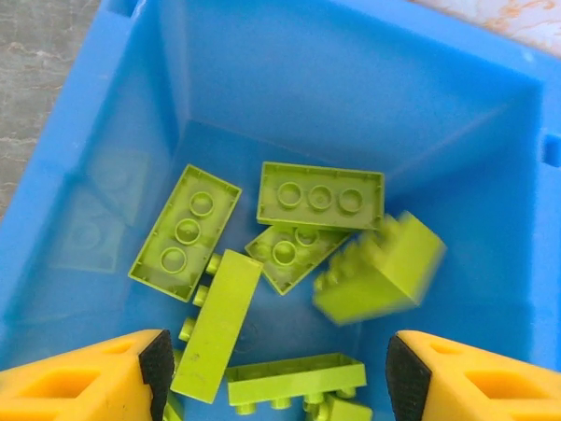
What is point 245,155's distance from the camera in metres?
0.212

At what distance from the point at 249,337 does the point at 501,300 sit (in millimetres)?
120

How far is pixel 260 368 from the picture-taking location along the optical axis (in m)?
0.175

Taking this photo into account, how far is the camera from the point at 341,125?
181 mm

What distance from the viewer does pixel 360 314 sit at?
16.5cm

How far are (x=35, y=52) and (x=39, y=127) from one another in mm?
46

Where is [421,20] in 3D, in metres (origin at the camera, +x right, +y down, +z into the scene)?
(0.047, -0.063, 0.121)

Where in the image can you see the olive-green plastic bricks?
[320,196]

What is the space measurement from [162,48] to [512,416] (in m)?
0.141

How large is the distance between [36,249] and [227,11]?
0.099 m

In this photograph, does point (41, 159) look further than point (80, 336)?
No

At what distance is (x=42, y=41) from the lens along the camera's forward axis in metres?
0.207

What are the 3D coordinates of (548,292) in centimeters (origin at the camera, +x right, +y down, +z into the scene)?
(7.9, 2.4, 10.8)

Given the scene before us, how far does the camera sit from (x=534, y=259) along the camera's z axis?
110mm

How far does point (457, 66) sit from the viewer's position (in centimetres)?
12.9

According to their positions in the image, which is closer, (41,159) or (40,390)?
(40,390)

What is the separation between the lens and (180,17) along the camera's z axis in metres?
0.133

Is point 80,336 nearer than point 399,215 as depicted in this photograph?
Yes
